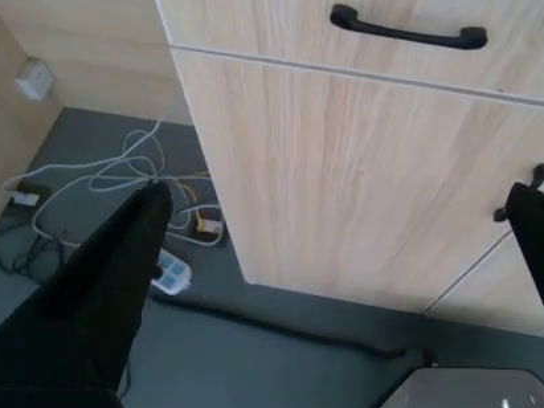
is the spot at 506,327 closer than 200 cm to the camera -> Yes
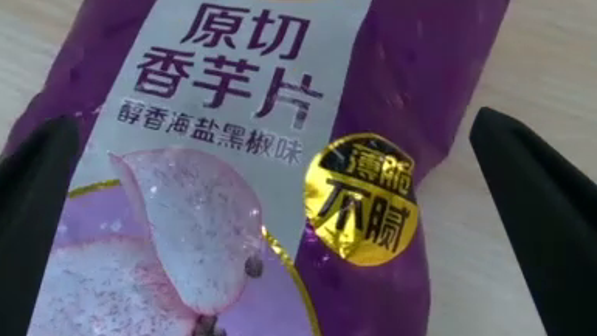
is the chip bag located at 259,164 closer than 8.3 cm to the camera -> No
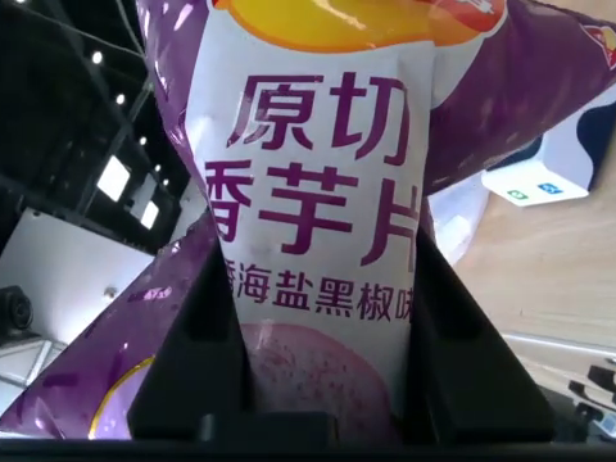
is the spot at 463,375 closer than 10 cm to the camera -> Yes
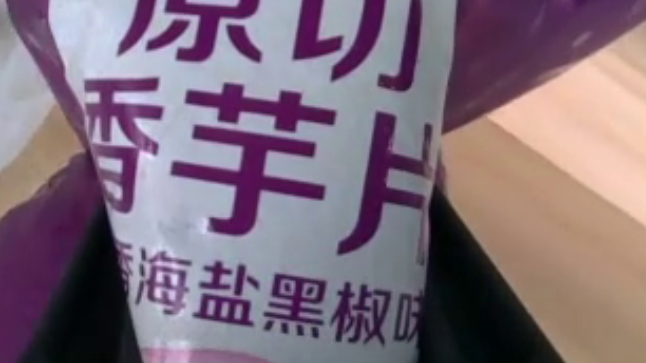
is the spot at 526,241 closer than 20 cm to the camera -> No
